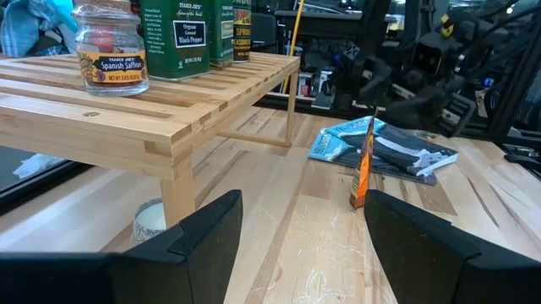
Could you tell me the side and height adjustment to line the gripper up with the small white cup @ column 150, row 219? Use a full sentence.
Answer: To center the small white cup @ column 150, row 219 on the tool axis, the gripper moves 14.3 cm left and 11.2 cm down.
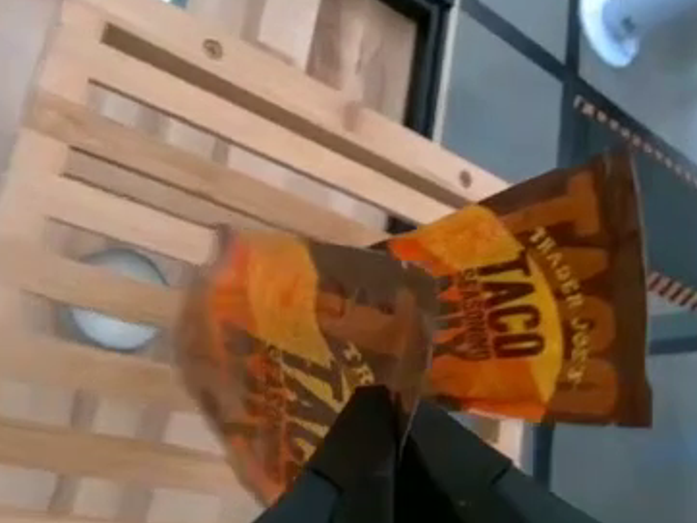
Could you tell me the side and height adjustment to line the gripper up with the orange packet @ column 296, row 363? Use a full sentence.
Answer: To center the orange packet @ column 296, row 363 on the tool axis, the gripper moves 1.5 cm left and 0.0 cm up.
